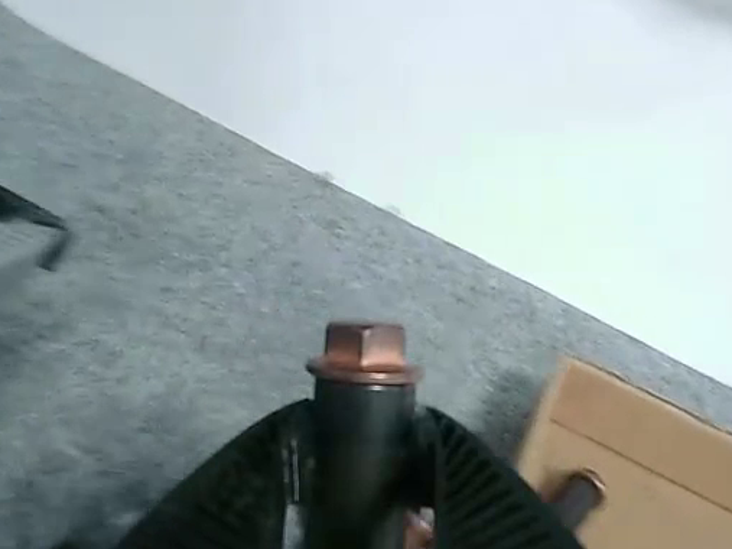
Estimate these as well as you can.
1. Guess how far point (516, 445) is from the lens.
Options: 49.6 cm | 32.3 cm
32.3 cm
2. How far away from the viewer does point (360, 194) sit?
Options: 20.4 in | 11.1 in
20.4 in
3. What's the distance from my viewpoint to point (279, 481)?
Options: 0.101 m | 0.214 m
0.101 m
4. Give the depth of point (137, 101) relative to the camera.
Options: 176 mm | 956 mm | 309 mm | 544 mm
544 mm
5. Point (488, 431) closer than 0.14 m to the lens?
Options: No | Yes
No
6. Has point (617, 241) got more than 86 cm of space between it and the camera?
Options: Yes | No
No
